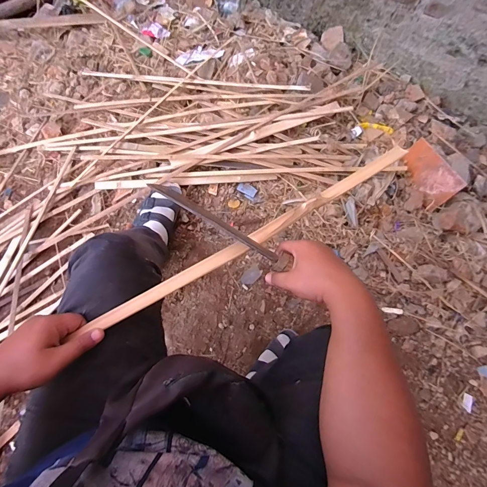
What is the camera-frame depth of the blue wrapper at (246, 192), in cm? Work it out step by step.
Edges: (237, 184), (255, 196)
Real span across the line of sight ≈ 6.9 cm
Span in pixels = √((255 − 237)² + (196 − 184)²) = 22 px
Focal length ≈ 320 px
Depth = focal length × real span / span in pixels = 320 × 6.9 / 22 = 100.4 cm
